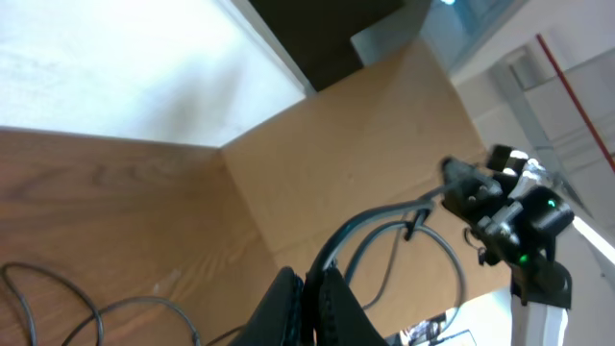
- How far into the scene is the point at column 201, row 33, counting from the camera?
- Around 434 millimeters
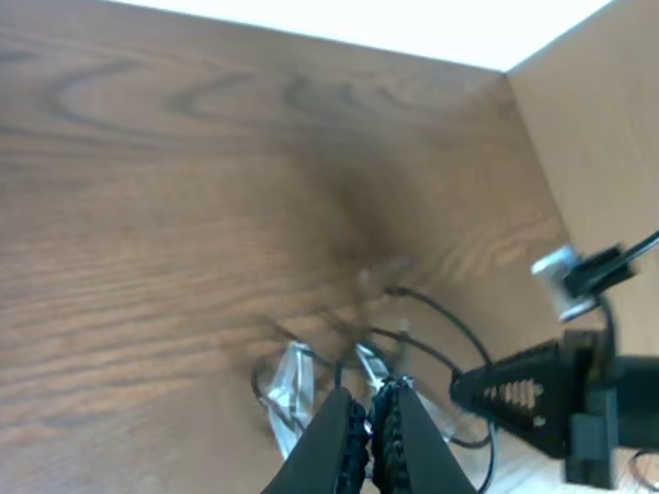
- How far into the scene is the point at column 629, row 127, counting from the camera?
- Around 775 millimeters
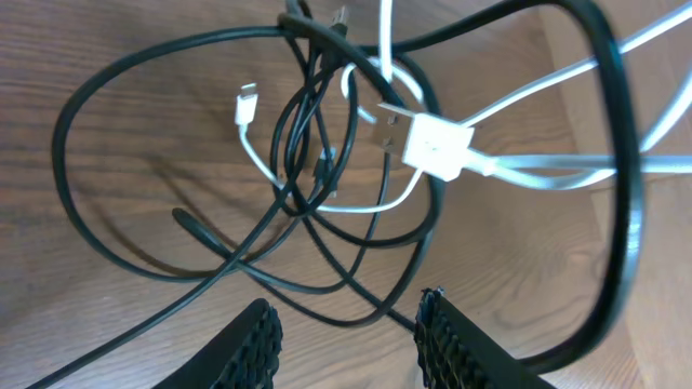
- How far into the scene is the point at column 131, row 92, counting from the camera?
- Around 254 millimeters
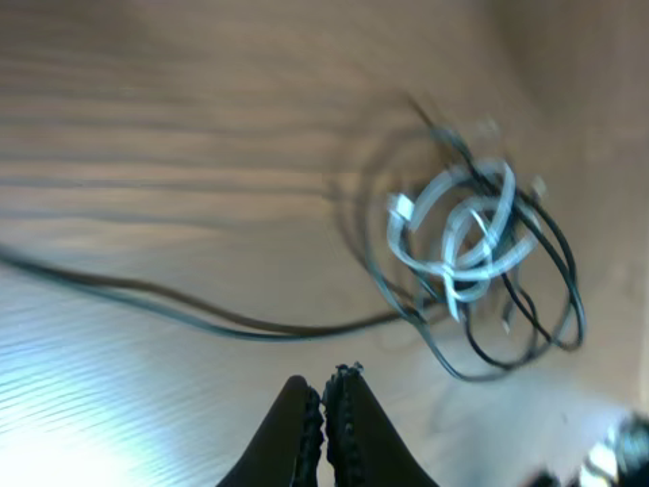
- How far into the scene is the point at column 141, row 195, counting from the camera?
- Around 216 millimeters
